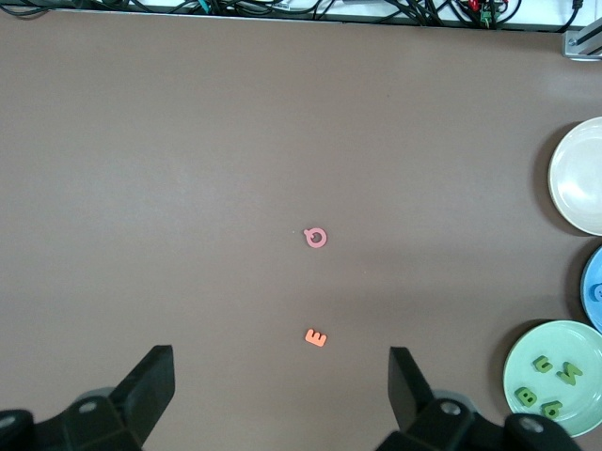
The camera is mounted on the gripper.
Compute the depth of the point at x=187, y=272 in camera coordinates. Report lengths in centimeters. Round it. 60 centimeters
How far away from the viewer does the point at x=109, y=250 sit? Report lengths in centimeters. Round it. 59 centimeters
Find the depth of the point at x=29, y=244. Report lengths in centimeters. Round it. 59 centimeters
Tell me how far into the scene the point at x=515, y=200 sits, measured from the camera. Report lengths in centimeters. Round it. 62 centimeters
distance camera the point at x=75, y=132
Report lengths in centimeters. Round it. 59 centimeters
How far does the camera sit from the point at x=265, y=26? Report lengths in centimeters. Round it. 60 centimeters
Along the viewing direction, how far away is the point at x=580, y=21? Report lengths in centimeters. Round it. 62 centimeters
